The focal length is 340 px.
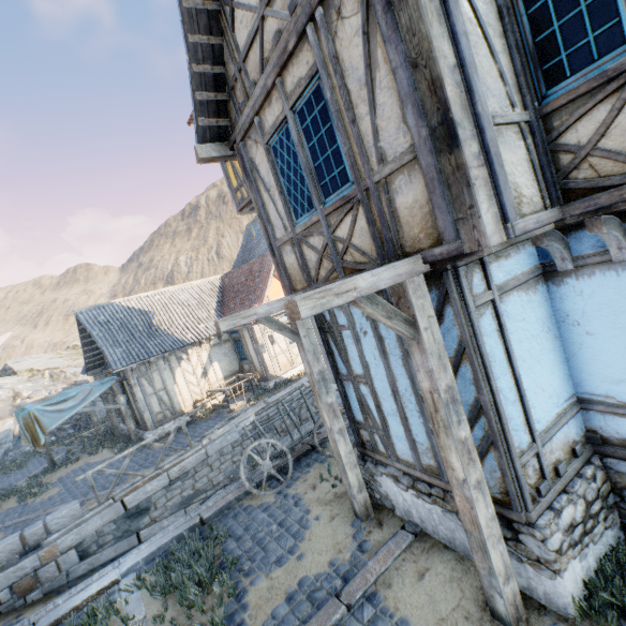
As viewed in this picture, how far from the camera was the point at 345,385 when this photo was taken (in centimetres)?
602

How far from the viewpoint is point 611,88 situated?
283 centimetres

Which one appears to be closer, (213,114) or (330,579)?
(330,579)

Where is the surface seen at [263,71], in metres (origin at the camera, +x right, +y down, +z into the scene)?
(-0.70, -3.38, 4.80)

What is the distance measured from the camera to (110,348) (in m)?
14.5

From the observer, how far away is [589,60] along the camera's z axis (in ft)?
9.53

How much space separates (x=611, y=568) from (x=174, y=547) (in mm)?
6941

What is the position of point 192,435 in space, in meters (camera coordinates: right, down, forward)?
(-4.80, 4.88, 13.57)

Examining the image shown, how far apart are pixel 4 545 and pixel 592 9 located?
13.9 meters

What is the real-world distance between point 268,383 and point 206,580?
10.8m

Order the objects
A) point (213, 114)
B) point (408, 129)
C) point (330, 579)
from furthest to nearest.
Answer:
point (213, 114), point (330, 579), point (408, 129)

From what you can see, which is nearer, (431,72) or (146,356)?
(431,72)

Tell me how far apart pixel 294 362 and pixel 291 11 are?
15.0 m

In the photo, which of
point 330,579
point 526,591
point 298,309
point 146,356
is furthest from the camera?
point 146,356

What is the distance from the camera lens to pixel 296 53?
4095 millimetres

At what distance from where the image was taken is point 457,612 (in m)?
4.03

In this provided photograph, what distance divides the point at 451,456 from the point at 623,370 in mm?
2243

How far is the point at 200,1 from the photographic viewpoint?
5.01 metres

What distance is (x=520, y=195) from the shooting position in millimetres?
3136

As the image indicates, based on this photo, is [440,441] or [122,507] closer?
[440,441]

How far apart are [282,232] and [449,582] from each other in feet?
18.0

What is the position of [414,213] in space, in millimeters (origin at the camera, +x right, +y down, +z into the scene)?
(1005, -985, 3426)

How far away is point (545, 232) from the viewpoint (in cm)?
372
